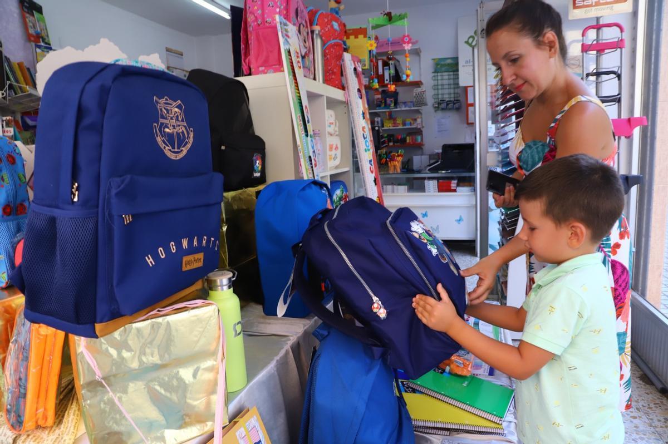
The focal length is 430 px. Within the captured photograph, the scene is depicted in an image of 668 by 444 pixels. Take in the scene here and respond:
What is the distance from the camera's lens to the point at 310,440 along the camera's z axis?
1.05m

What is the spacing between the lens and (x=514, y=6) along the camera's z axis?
3.86 ft

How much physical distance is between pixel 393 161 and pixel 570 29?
235 cm

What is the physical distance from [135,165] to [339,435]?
2.47 ft

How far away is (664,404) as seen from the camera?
201cm

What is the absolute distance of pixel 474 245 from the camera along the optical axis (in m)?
4.96

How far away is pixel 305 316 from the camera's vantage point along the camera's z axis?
1425 millimetres

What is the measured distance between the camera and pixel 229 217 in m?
1.50

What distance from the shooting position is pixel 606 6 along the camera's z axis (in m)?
2.38

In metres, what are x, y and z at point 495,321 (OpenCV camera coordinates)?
(0.43, 0.27, 1.15)

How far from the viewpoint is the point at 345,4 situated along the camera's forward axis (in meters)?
6.24

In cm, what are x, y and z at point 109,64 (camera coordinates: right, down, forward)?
(-39, -28, 75)

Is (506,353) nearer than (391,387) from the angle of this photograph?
Yes

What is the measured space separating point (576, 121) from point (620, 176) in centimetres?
25

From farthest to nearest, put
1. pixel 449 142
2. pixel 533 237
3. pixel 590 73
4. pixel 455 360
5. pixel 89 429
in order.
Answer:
pixel 449 142 → pixel 590 73 → pixel 455 360 → pixel 533 237 → pixel 89 429

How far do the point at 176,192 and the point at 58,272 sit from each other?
9.7 inches

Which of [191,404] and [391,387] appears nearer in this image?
[191,404]

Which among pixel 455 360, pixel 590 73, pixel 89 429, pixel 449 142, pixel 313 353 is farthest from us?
pixel 449 142

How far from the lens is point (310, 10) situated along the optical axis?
2697mm

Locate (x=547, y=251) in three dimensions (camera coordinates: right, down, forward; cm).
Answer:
(47, 7, 95)

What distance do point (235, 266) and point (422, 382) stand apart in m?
0.73

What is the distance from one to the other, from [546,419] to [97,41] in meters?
6.91

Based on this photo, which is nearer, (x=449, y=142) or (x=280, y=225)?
(x=280, y=225)
